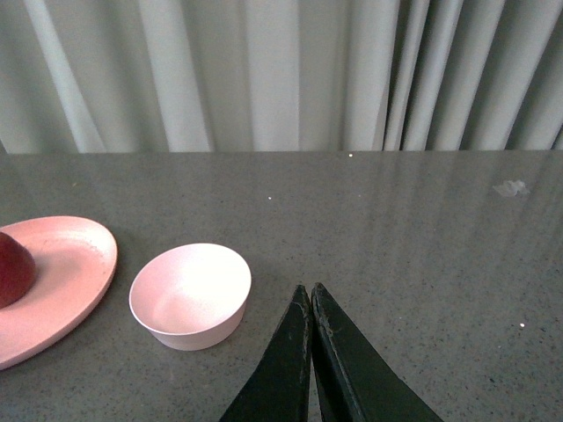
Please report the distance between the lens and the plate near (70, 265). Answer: roughly 0.434 m
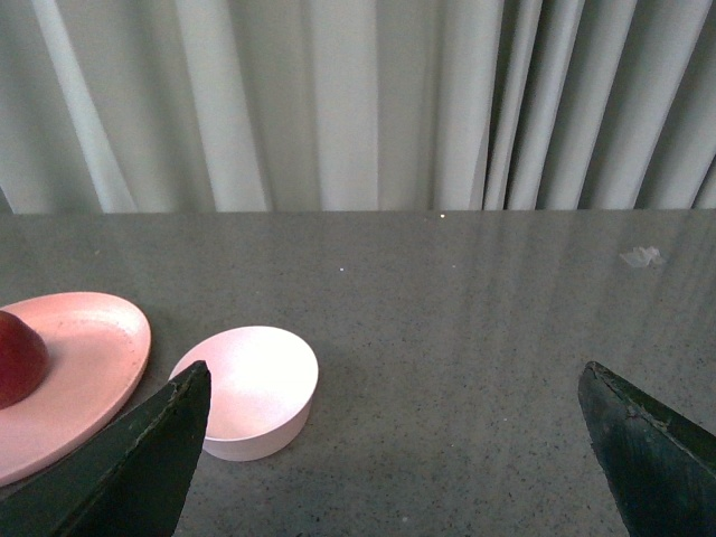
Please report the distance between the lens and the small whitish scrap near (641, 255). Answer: roughly 0.599 m
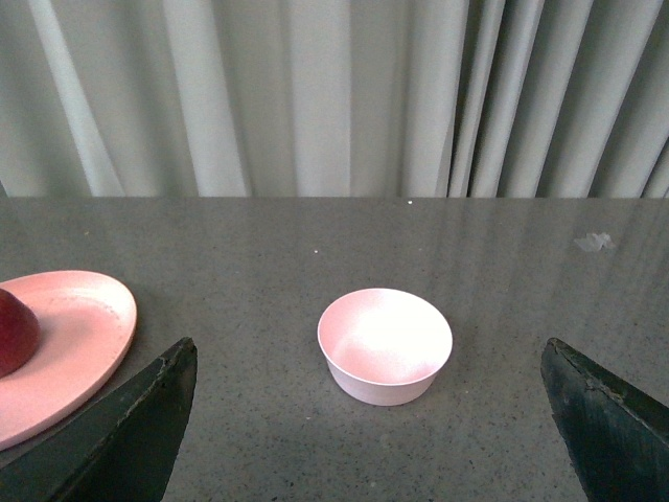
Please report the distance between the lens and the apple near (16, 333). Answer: roughly 0.382 m
